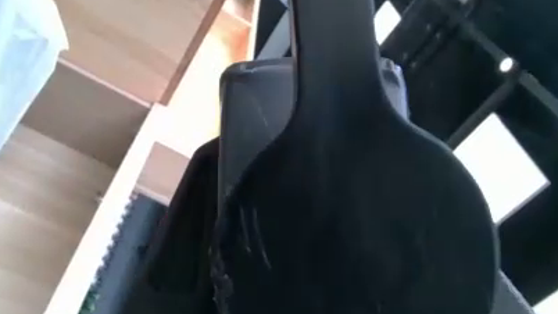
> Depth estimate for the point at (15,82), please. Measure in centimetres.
Estimated at 37.8 cm.
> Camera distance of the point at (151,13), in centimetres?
About 69.0 cm from the camera.
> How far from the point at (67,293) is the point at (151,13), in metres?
approx 0.461 m
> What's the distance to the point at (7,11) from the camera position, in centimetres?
I'd say 32.7 cm.
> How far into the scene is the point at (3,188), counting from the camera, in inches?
24.4 in or so.
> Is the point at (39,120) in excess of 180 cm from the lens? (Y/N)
N
